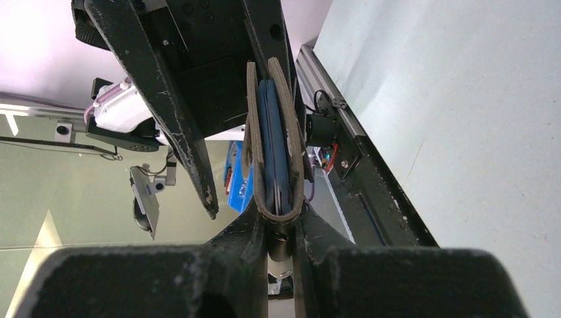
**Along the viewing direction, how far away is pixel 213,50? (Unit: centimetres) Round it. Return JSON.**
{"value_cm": 17}

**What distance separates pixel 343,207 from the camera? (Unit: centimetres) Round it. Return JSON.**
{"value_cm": 53}

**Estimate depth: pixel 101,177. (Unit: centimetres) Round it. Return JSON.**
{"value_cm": 129}

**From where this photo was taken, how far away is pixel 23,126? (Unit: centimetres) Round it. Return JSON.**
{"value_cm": 73}

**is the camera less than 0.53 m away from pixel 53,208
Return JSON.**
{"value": false}

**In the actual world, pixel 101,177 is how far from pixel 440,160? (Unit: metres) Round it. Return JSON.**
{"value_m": 1.39}

